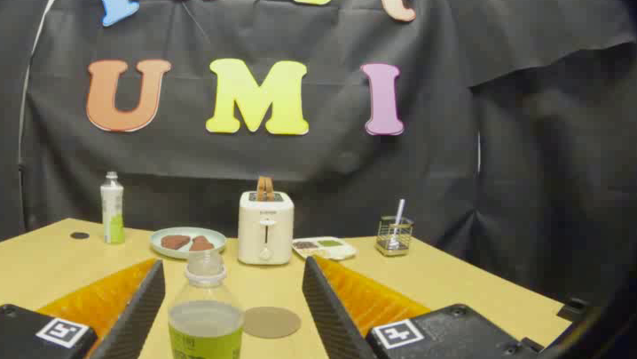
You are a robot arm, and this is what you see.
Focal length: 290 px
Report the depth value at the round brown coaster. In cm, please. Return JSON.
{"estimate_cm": 38.2}
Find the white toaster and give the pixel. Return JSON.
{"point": [265, 227]}
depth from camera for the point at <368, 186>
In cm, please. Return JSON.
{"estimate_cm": 96.0}
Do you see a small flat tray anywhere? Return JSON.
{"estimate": true}
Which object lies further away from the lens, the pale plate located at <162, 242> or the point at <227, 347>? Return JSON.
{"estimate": "pale plate located at <162, 242>"}
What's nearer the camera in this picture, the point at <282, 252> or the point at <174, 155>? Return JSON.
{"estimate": "point at <282, 252>"}
